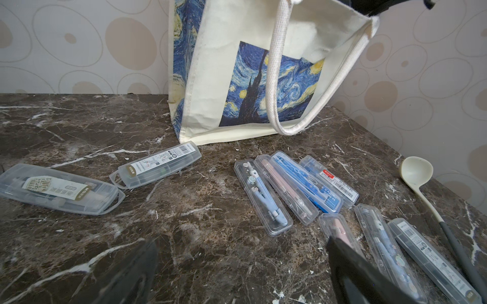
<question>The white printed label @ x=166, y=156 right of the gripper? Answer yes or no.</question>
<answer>no</answer>
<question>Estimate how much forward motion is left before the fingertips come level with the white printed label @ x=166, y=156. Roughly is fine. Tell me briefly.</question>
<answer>20 centimetres more.</answer>
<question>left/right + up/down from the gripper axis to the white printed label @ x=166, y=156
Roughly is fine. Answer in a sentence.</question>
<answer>The gripper should go 13 centimetres to the left and 5 centimetres down.</answer>
